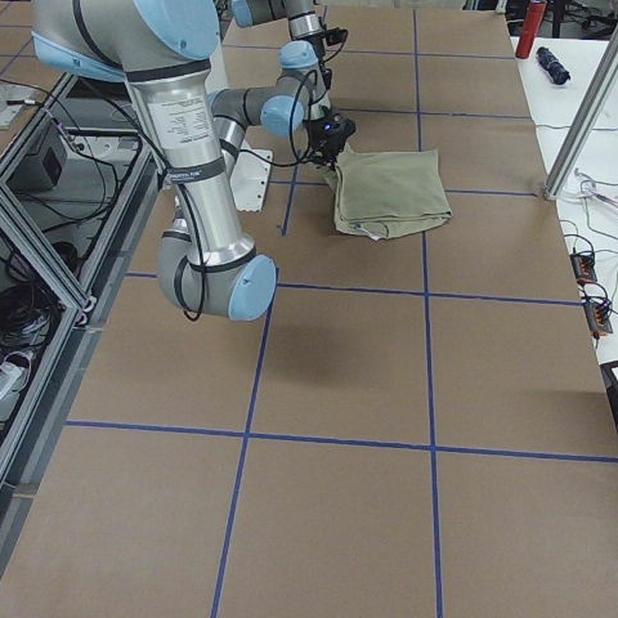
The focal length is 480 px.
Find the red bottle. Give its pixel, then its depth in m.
(531, 27), 2.002 m
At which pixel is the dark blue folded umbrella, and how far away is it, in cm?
(558, 72), 196.6 cm
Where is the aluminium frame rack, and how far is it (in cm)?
(26, 255), 177.7 cm
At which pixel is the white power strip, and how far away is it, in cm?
(8, 375), 184.9 cm
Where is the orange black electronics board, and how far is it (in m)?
(583, 263), 1.373 m
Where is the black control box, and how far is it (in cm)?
(40, 170), 242.2 cm
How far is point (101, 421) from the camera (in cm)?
103.4
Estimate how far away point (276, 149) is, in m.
1.568
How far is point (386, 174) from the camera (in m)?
1.500
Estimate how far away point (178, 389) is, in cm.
108.2
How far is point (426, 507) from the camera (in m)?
0.936
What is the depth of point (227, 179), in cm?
74.1
